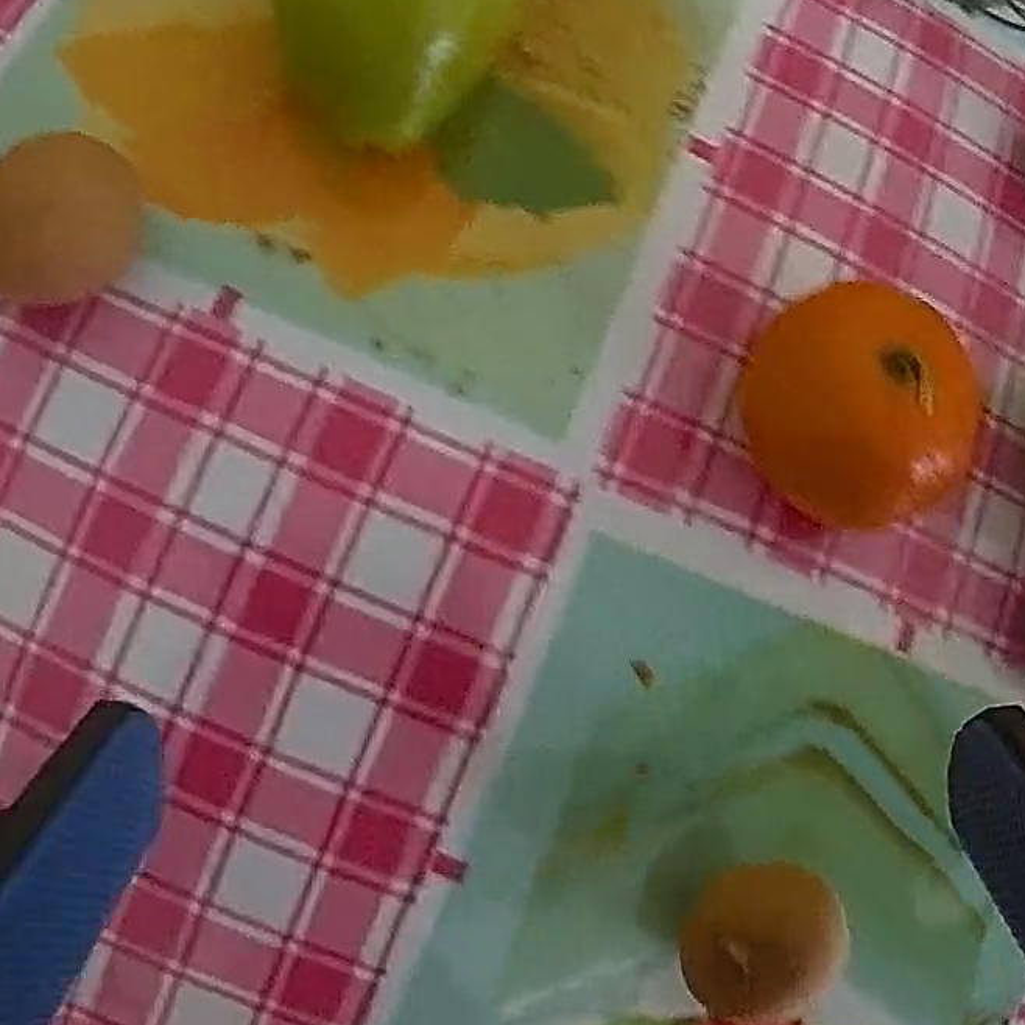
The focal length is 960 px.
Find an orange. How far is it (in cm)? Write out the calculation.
Pixel: (860, 405)
Opposite edges: (805, 297), (913, 513)
Size in the image = √((913 - 805)² + (513 - 297)²) = 241 px
Actual size ≈ 3.5 cm
Distance = focal length · actual size / size in the image = 960 · 3.5 / 241 = 13.9 cm
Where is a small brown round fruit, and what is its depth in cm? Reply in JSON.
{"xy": [55, 215], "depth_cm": 11.7}
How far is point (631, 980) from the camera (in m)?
0.133
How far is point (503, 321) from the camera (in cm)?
14.9
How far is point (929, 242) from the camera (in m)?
0.169
